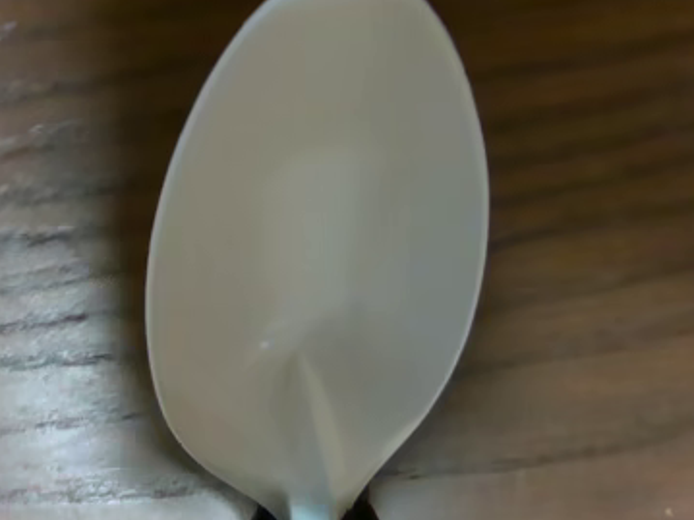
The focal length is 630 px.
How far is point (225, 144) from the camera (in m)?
0.071
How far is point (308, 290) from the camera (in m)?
0.077
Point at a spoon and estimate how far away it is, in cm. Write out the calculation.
Position in the image: (319, 232)
Edge pixels: (148, 282), (459, 351)
Apparent size = √((459 − 148)² + (351 − 282)²) = 319 px
Actual size ≈ 4.1 cm
Depth = focal length × actual size ÷ apparent size = 630 × 4.1 ÷ 319 = 8.1 cm
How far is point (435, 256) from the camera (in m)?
0.076
